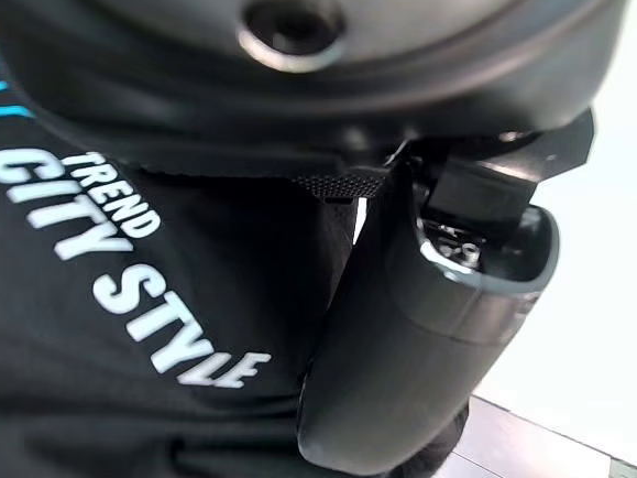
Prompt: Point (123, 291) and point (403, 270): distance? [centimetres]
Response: Just about 10 centimetres.

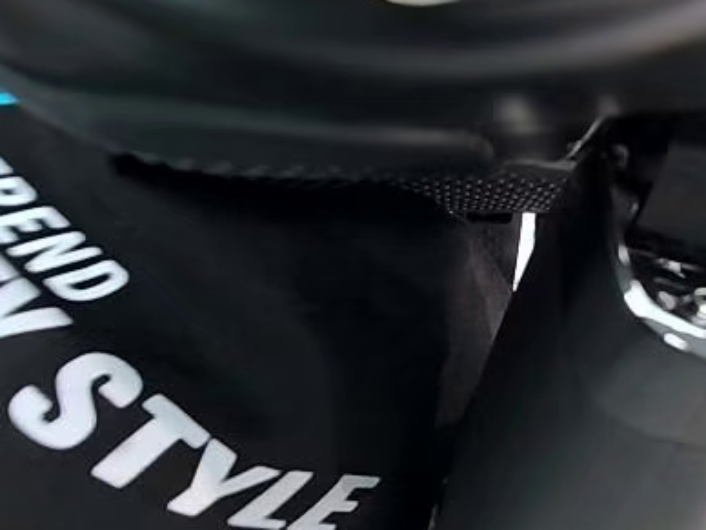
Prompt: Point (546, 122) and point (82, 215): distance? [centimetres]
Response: Just about 12 centimetres.

